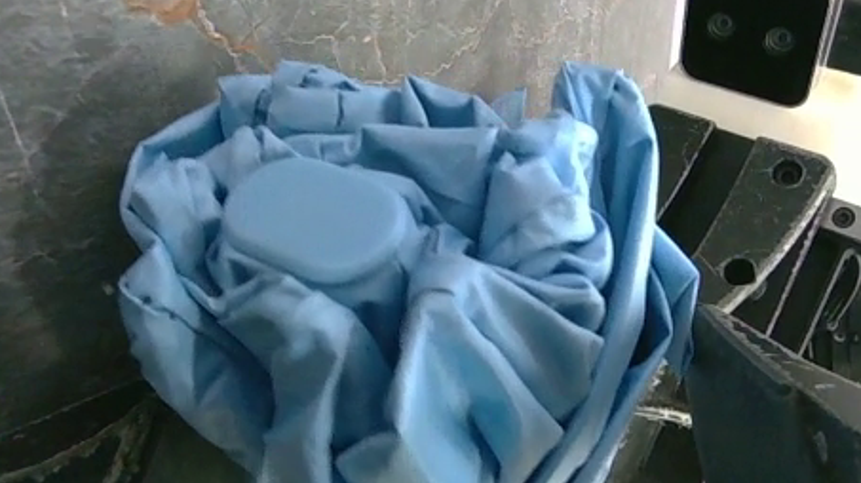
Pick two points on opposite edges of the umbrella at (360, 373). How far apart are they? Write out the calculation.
Actual size ≈ 6.9 cm
Edge pixels: (142, 372), (652, 375)
Size in pixels = √((652 - 142)² + (375 - 372)²) = 510 px
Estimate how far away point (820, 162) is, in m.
0.199
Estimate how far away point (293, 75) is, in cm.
11.0
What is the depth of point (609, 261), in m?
0.102
